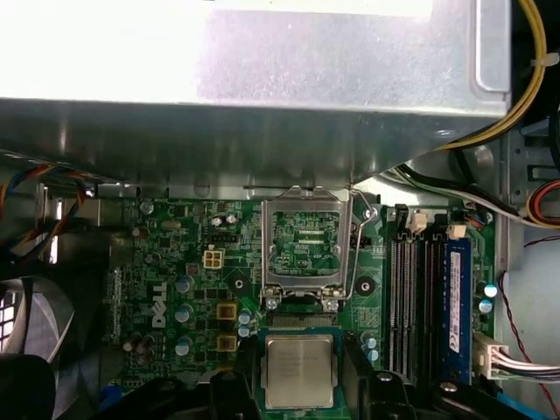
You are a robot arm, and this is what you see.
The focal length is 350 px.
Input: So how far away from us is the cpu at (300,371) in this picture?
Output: It's roughly 5.7in from the lens.
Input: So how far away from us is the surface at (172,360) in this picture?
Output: It's roughly 8.0in from the lens.
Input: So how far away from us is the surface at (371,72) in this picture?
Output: It's roughly 2.6in from the lens.
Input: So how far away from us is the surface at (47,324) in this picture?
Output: It's roughly 5.3in from the lens.
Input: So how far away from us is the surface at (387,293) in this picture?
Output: It's roughly 8.2in from the lens.
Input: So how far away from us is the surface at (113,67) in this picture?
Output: It's roughly 2.5in from the lens.
